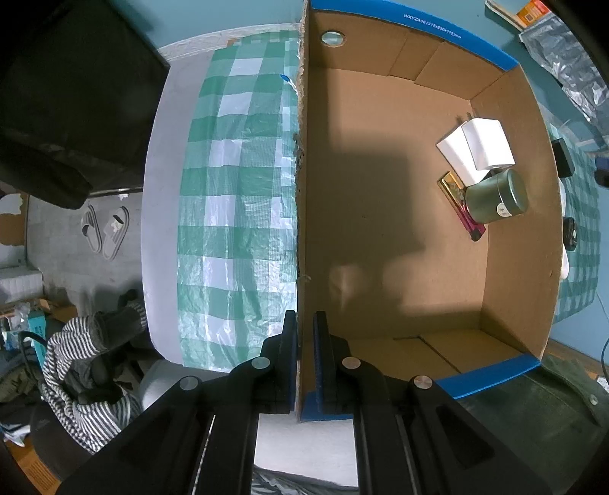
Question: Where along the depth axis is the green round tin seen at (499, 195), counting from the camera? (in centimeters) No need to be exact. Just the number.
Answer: 15

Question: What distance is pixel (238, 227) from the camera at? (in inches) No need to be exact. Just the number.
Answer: 8

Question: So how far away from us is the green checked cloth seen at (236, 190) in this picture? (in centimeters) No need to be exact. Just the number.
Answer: 21

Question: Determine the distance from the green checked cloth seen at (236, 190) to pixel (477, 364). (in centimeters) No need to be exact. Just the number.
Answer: 27

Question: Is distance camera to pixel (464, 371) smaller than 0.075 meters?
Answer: no

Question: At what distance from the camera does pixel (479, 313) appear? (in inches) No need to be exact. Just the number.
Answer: 9

